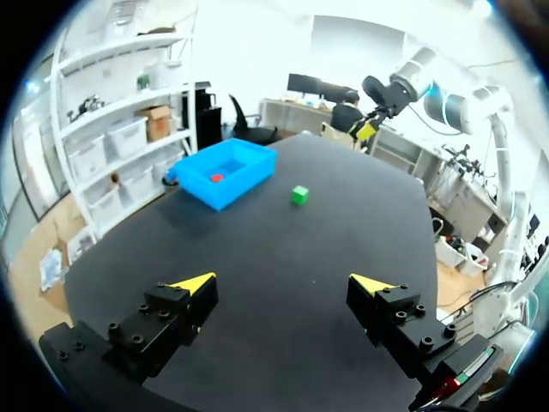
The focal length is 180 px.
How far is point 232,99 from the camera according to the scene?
138.4 centimetres

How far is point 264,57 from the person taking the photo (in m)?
2.087

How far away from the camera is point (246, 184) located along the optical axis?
0.431m

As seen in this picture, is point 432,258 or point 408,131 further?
point 408,131

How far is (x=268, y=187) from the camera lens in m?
0.471

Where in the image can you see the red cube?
(216, 178)

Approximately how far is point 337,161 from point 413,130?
2.689 meters

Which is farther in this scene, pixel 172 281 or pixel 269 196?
pixel 269 196

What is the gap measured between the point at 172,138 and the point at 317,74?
268.8 cm

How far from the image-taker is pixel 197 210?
0.370 meters

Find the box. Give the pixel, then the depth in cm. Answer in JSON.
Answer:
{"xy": [250, 174], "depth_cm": 42.5}

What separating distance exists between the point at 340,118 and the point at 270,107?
158.3 centimetres

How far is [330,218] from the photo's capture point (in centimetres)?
40.9

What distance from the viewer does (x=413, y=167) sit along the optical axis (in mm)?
2199

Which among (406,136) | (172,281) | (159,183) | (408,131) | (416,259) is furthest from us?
(408,131)

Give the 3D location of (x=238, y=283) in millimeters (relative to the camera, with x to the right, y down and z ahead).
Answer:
(-68, 113, 257)

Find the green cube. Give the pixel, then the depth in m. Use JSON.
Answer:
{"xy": [299, 194], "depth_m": 0.418}

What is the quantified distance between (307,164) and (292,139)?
10.39 inches

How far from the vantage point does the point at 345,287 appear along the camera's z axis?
0.900ft

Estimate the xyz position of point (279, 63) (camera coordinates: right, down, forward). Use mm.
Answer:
(-56, -2579, 2404)
